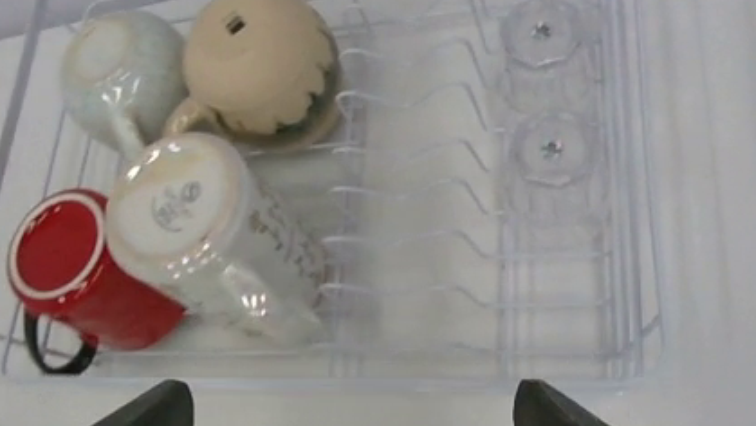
If the photo were rotated a quarter turn counterclockwise, would the red mug at column 67, row 280 end up nearer the bottom or top?
bottom
After turning the picture upside down, would the red mug at column 67, row 280 end up nearer the top edge than the speckled mug at column 123, row 82?
yes
Does nudging the red mug at column 67, row 280 toward the left edge of the picture mean closing in on the tan mug at column 264, row 73 sideways?
no
If a spotlight sweeping sideways lit the speckled mug at column 123, row 82 first and then the tan mug at column 264, row 73, which way was it moving, right or left?
right
